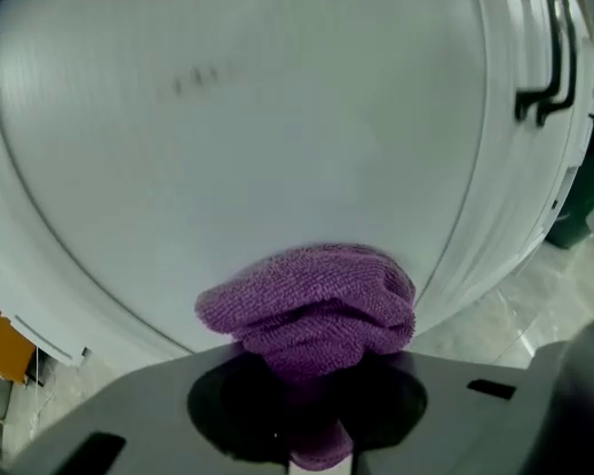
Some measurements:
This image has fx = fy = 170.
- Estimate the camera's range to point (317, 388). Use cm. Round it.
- 7 cm
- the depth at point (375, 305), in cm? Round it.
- 7 cm
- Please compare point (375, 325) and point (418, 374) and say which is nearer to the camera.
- point (418, 374)
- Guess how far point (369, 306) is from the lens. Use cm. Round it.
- 7 cm
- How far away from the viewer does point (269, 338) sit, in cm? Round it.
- 7 cm
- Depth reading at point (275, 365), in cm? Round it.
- 7 cm
